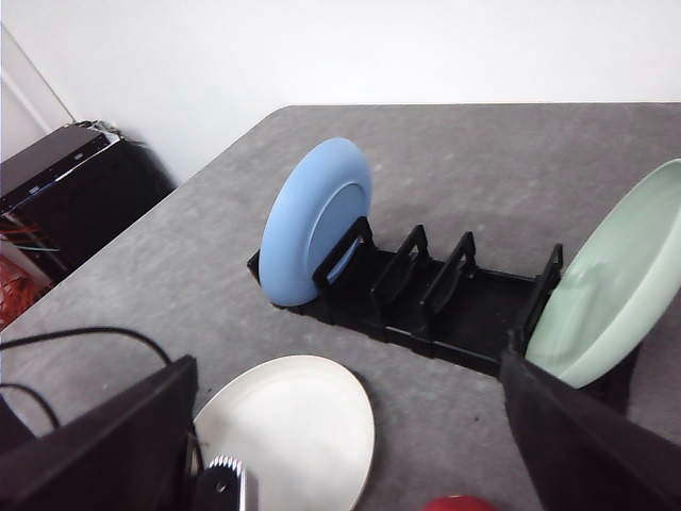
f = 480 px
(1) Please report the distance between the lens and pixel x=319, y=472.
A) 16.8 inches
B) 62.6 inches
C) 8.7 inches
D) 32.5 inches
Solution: A
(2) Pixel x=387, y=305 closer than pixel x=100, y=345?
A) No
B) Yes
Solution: B
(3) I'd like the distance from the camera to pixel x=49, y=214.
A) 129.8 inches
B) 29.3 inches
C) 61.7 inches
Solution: C
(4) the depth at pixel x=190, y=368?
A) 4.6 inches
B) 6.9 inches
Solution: A
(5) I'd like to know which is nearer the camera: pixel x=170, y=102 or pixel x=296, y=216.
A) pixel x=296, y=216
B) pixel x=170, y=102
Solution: A
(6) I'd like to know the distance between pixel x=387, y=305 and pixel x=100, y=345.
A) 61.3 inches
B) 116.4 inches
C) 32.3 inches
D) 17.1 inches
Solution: D
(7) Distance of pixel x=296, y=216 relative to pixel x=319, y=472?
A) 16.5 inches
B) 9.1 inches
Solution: B
